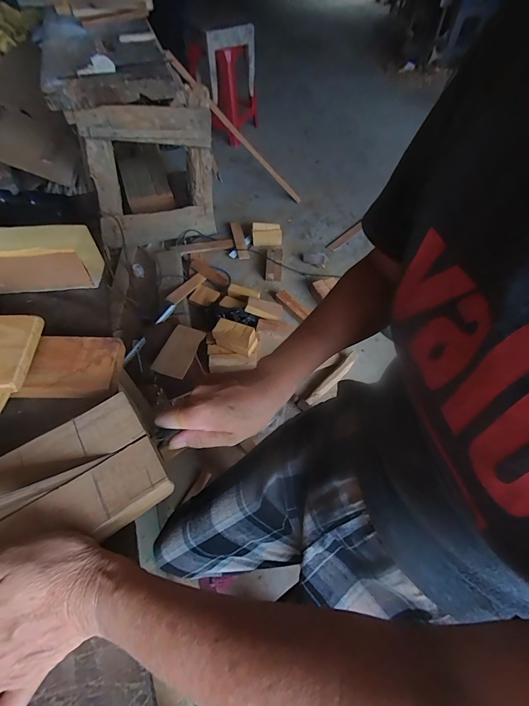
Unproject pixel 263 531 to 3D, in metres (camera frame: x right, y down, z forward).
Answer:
(-0.001, 0.233, 0.431)

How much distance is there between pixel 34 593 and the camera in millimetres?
204

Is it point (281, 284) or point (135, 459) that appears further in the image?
point (281, 284)

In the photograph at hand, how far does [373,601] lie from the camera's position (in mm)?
356

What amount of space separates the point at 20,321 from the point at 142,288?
1.221m

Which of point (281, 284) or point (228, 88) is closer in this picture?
point (281, 284)

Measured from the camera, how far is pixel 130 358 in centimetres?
122.3

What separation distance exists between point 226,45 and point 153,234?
115.7 cm

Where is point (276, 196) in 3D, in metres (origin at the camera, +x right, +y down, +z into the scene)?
(0.069, -0.893, 1.904)

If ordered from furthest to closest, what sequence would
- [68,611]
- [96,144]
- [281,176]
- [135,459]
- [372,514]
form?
1. [281,176]
2. [96,144]
3. [372,514]
4. [135,459]
5. [68,611]

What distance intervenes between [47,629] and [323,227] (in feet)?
5.828

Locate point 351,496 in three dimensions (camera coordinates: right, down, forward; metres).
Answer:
(0.091, 0.150, 0.343)

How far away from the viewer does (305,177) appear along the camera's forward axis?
1.983 meters

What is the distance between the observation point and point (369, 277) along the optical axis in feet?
1.187

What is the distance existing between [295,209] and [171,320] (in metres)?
1.004

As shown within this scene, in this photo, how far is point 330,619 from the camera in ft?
0.651

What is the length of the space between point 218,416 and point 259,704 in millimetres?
191

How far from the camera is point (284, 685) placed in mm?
159

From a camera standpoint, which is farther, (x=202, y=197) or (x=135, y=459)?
(x=202, y=197)

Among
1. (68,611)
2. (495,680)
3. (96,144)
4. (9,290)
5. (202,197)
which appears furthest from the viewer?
(202,197)

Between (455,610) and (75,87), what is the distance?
5.040 ft

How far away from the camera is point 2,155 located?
1.240 meters

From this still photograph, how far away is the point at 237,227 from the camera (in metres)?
1.644
